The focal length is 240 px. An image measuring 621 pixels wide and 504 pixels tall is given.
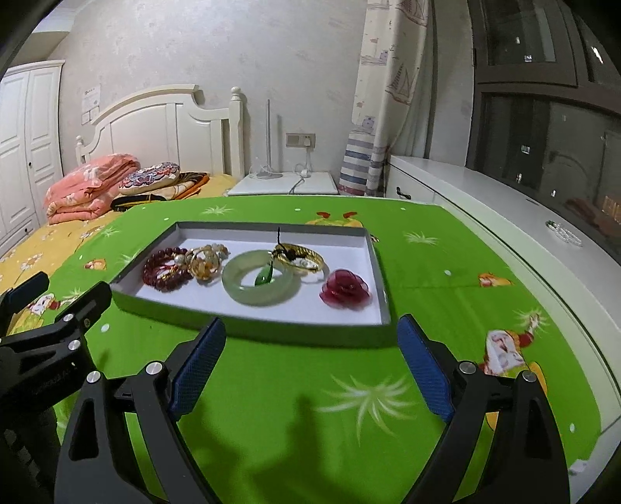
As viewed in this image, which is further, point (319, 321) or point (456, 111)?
point (456, 111)

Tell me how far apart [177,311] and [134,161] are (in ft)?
5.48

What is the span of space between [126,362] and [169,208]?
41.2 centimetres

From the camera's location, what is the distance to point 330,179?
1268mm

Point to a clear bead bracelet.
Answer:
[565, 233]

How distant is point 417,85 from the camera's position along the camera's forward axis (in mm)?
702

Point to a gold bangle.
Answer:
(299, 256)

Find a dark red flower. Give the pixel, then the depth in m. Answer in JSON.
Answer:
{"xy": [346, 289], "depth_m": 0.227}

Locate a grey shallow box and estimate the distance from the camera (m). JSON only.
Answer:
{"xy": [272, 330], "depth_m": 0.185}

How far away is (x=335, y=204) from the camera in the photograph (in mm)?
480

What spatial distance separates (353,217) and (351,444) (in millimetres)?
365

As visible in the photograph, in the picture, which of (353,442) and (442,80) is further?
(442,80)

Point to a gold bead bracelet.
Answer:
(206, 264)

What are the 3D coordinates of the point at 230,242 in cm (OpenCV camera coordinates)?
(-11.8, -1.9, 33.4)

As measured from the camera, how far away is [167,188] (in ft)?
3.33

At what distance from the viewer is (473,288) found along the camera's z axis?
0.26 m

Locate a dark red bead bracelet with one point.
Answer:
(165, 271)

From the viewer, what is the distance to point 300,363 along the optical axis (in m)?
0.18

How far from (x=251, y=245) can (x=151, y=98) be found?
5.136 ft

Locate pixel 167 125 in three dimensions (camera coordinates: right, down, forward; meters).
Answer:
(-0.928, -0.846, 1.167)

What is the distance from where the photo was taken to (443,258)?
0.32 m

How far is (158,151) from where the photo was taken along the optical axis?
4.120 ft
